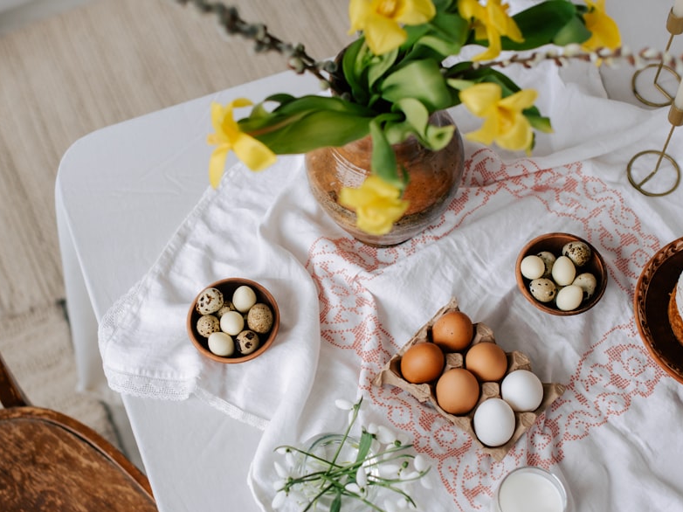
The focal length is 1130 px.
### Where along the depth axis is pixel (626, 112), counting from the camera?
125.7cm

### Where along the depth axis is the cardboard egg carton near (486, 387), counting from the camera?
111.1cm

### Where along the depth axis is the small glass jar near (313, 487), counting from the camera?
108.4cm

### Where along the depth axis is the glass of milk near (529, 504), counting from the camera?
109.4cm

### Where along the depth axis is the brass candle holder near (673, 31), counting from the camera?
125.1cm

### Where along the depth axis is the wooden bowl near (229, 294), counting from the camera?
119.0cm

